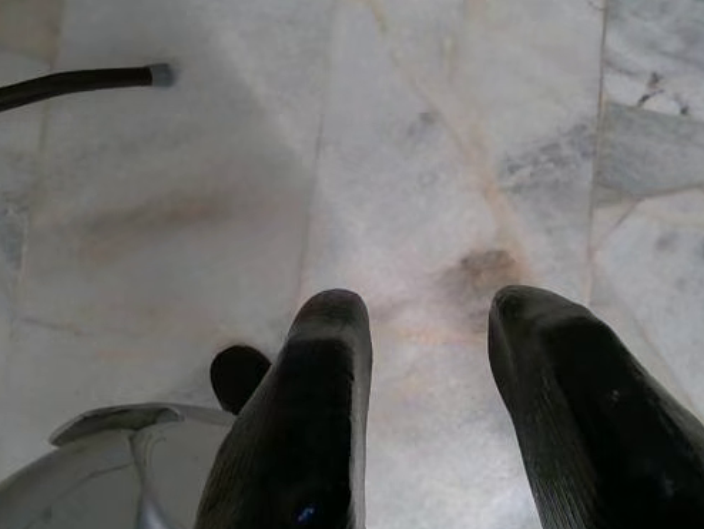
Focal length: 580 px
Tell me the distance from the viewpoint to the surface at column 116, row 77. 642 millimeters.
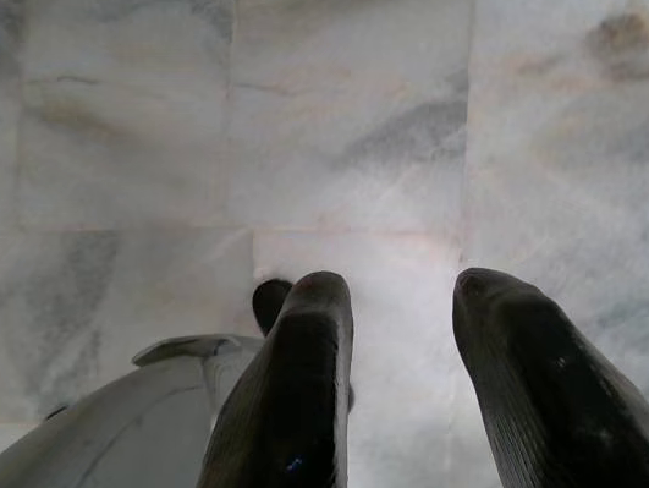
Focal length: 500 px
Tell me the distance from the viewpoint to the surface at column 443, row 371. 650 millimeters.
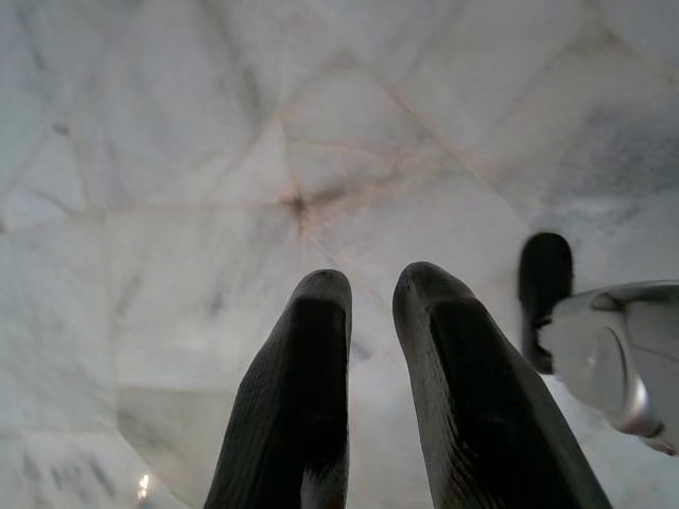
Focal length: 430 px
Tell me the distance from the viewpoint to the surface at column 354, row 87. 686 millimeters.
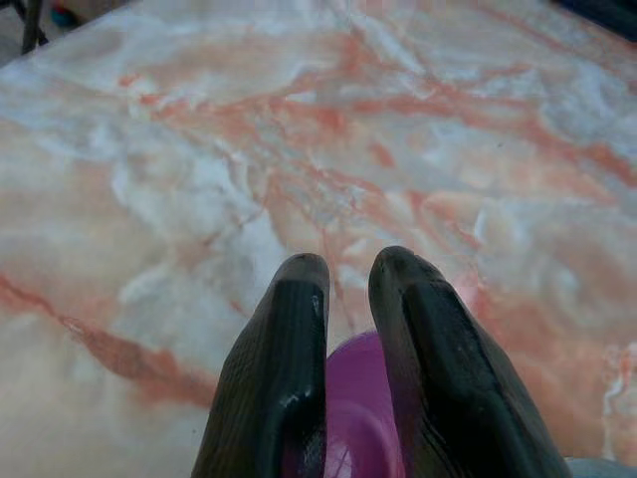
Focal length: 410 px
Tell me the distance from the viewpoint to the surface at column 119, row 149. 260 millimeters.
